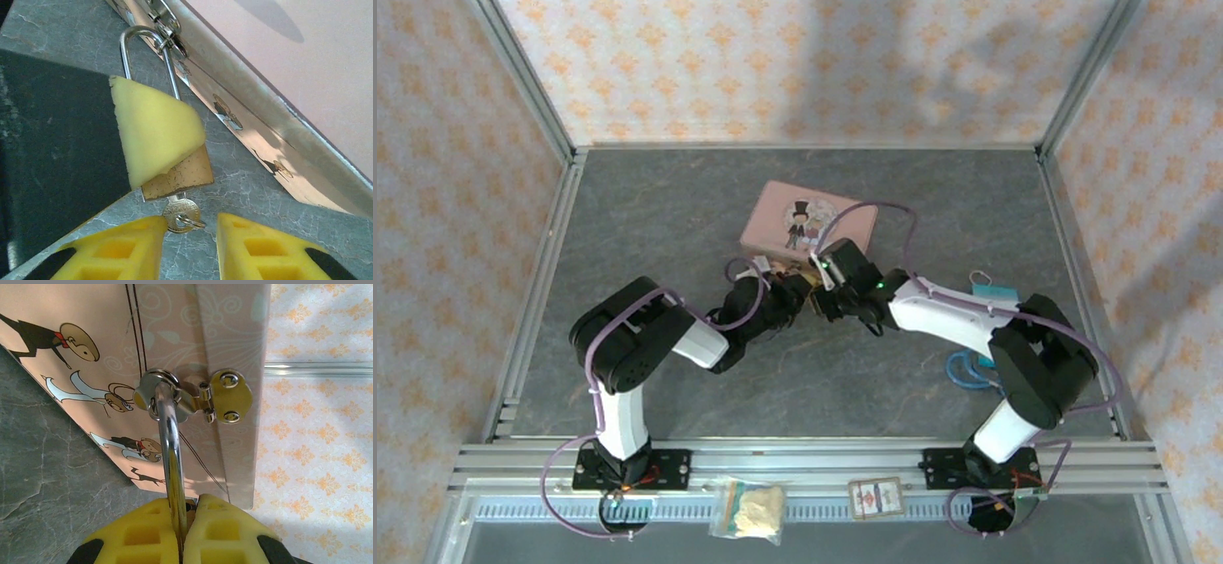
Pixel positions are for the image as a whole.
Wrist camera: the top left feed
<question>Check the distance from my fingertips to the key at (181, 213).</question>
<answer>Roughly 0.5cm</answer>
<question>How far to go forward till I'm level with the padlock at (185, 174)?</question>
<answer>Roughly 0.6cm</answer>
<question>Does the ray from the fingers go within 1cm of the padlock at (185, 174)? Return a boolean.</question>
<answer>False</answer>
